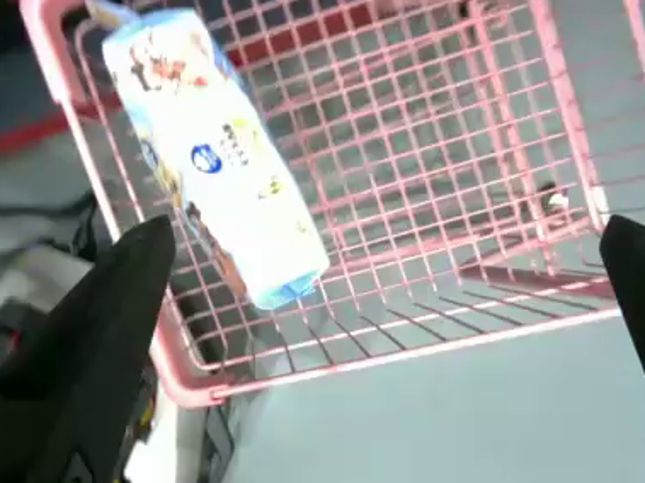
**Question:** Estimate the camera's range to point (400, 434).
**Answer:** 1096 mm

**Question:** Estimate the distance between the camera and point (390, 397).
**Answer:** 1087 mm

**Question:** Determine whether point (50, 257) is positioned at a distance of less than 2000 mm from the camera. Write 1 for yes and 0 for no.
**Answer:** 1

**Question:** Distance of point (288, 410) from the lens?
**Answer:** 1097 mm

**Question:** Given point (285, 451) and point (17, 45), return the one farther from the camera.
**Answer:** point (285, 451)

**Question:** In this photo, does point (337, 393) lie less than 1800 mm from the point the shot was taken from? Write 1 for yes and 0 for no.
**Answer:** 1

**Question:** Estimate how far point (337, 393) lies from point (390, 397) in the physical scene.
**Answer:** 104 mm

